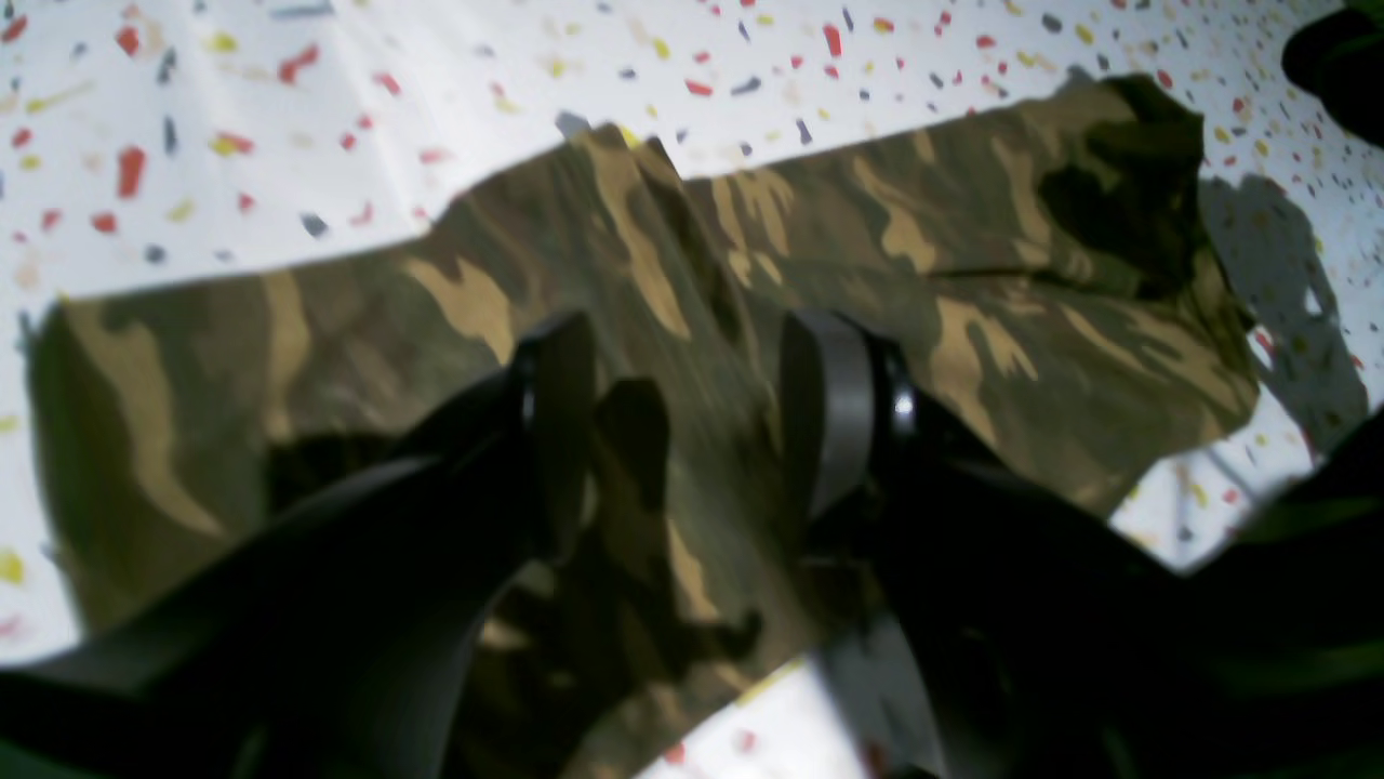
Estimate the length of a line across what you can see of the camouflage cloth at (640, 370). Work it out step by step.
Physical size ~ 20.4 cm
Edges: (567, 144), (745, 688)
Size in pixels = sqrt((745 - 567)**2 + (688 - 144)**2) = 572 px
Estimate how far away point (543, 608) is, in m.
0.185
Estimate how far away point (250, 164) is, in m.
0.187
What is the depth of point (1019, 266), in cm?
26.0
